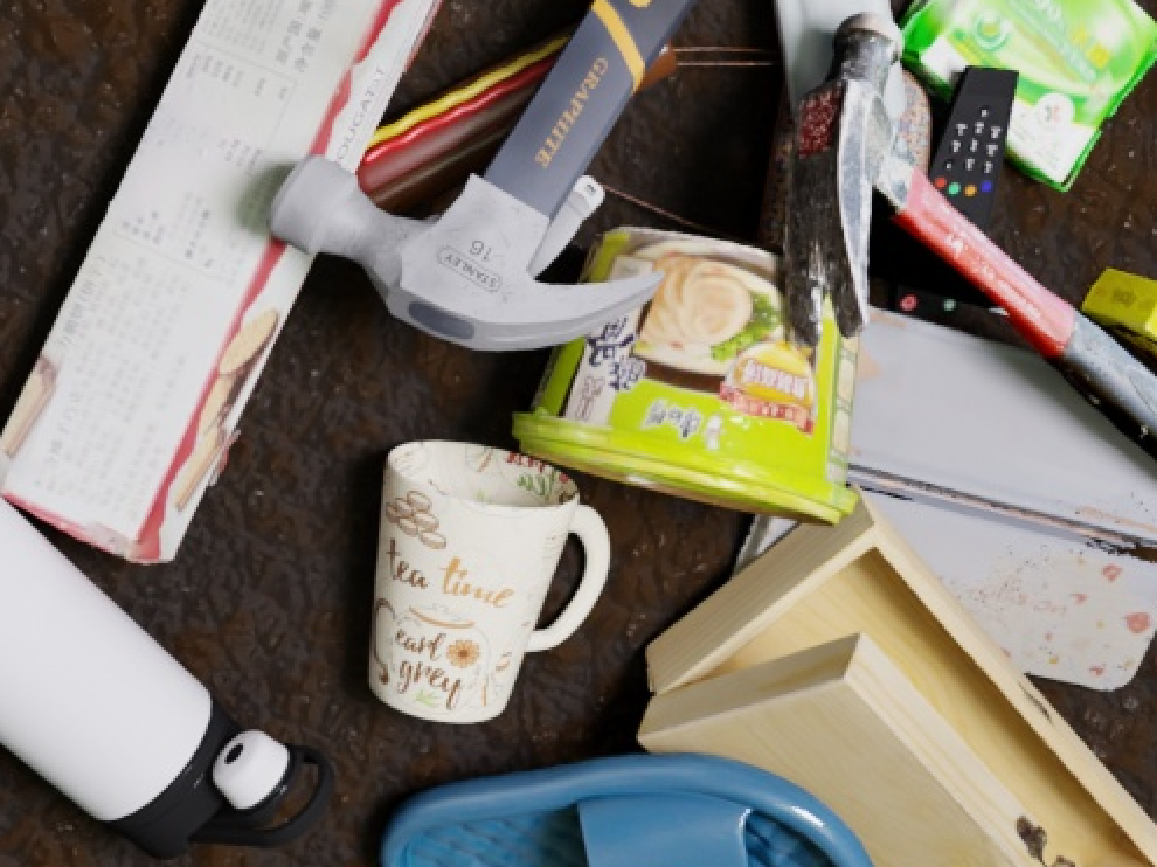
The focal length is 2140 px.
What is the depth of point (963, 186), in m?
0.97
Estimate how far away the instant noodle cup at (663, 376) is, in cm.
89.2
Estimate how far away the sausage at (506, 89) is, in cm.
89.3
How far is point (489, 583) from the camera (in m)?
0.87
